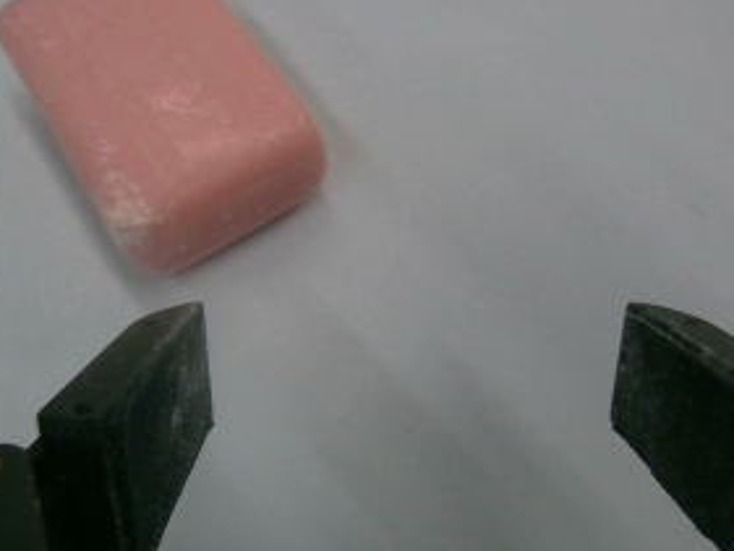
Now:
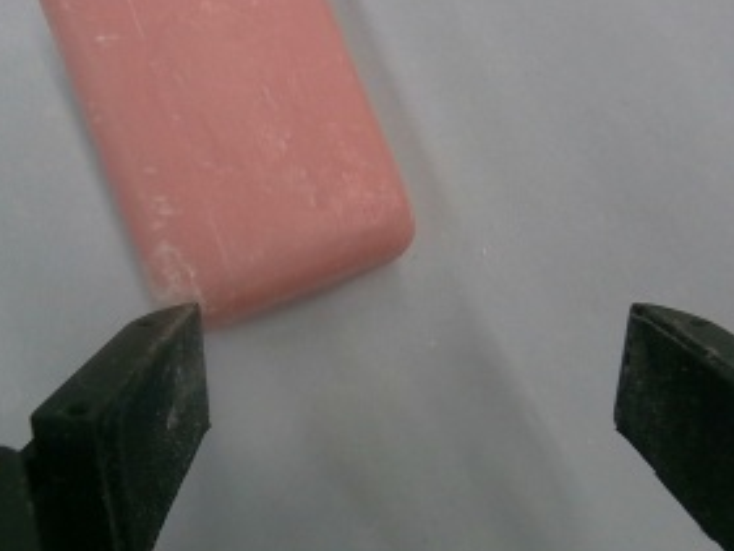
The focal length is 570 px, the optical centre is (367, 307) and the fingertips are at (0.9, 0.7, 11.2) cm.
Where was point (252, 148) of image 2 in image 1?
[172, 94]
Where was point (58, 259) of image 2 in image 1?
[34, 249]
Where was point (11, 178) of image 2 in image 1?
out of view
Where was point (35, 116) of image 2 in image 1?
[7, 148]
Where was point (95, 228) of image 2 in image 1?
[62, 218]
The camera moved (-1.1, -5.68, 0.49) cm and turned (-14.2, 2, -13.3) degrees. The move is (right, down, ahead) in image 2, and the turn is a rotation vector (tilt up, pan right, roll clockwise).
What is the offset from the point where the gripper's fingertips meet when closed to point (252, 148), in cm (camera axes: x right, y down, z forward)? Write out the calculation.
Match in image 1: (172, 94)
Lens distortion: small
With the camera's turn undone = (172, 94) rotated by (14.2, -2, 13.3) degrees = (200, -142)
Disparity in y = -142 - 148 = -290 px
Pixels from centre = -142 - 307 = -449 px
Depth = (focal length * move down - pixels from centre * move ahead) / disparity = (570 * (-5.68) - (-449) * 0.49) / (-290) = (-3237.6 - (-220.01)) / (-290) = -3017.59 / (-290) = 10.4 cm
Right of the camera = (x - centre x) * depth / focal length = (252 - 367) * 10.4 / 570 = -2.1 cm
Down from the camera = (y - centre y) * depth / focal length = (148 - 307) * 10.4 / 570 = -2.9 cm
From the fingertips = (right, down, depth) - fingertips = (-2.1, -2.9, 10.4) - (0.9, 0.7, 11.2) = (-3.0, -3.6, -0.8) cm
Between the fingers? no
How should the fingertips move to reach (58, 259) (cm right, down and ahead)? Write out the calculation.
Match in image 1: (34, 249)
Lens distortion: small
With the camera's turn undone = (34, 249) rotated by (14.2, -2, 13.3) degrees = (21, 10)
Disparity in y = 10 - 259 = -249 px
Pixels from centre = 10 - 307 = -297 px
Depth = (focal length * move down - pixels from centre * move ahead) / disparity = (570 * (-5.68) - (-297) * 0.49) / (-249) = (-3237.6 - (-145.53)) / (-249) = -3092.07 / (-249) = 12.4 cm
Right of the camera = (x - centre x) * depth / focal length = (58 - 367) * 12.4 / 570 = -6.7 cm
Down from the camera = (y - centre y) * depth / focal length = (259 - 307) * 12.4 / 570 = -1.0 cm
From the fingertips = (right, down, depth) - fingertips = (-6.7, -1.0, 12.4) - (0.9, 0.7, 11.2) = (-7.6, -1.7, 1.2) cm
Between the fingers? no
